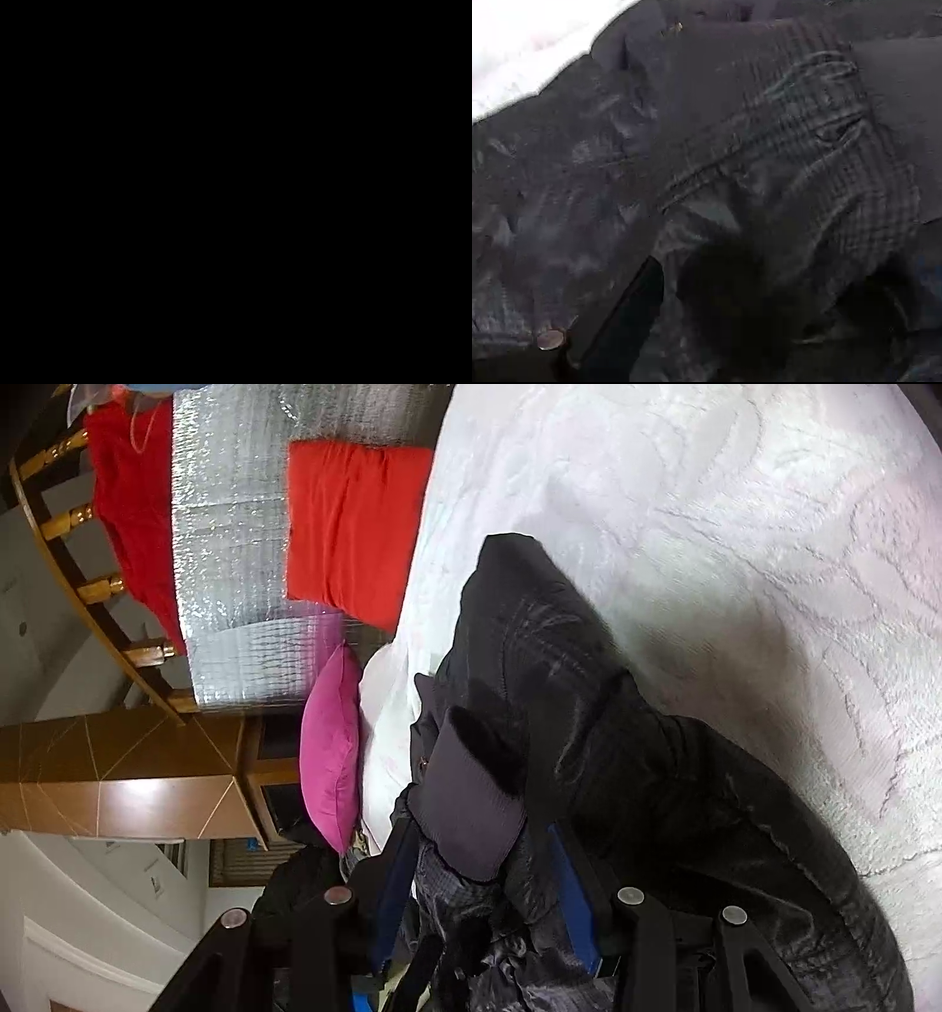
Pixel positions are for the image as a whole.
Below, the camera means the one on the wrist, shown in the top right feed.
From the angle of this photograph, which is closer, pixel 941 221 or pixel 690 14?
pixel 941 221

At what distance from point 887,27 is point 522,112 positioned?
294 millimetres

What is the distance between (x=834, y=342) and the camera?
0.15 meters

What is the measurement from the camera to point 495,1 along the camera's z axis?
0.43 m

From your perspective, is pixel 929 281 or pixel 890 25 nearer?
pixel 929 281

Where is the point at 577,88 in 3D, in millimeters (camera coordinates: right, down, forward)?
(-105, -76, 290)

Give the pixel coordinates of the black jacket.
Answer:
(778,200)

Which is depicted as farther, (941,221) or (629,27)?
(629,27)

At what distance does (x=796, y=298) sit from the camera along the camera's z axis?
139mm

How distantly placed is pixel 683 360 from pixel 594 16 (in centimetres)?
39.8

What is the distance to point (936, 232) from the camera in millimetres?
150

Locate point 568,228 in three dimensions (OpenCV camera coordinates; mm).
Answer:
(-87, 24, 232)

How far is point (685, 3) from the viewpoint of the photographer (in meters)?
0.32

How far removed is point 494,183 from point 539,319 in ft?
0.39

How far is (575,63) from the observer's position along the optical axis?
0.32 metres

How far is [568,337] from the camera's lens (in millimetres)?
79

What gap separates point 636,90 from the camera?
26.7 cm

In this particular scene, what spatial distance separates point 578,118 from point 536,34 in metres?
0.25
